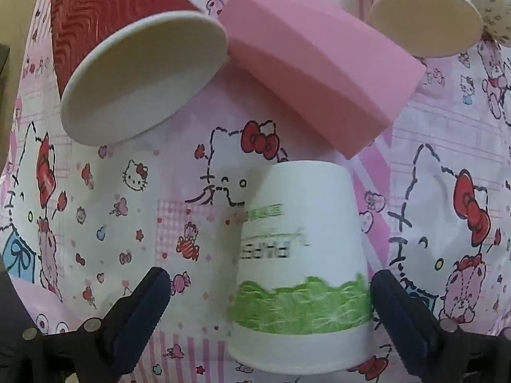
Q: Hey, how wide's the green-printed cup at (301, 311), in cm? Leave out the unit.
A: 5.7
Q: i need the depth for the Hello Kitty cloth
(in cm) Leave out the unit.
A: 15.2
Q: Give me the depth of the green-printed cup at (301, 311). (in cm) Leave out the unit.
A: 9.0
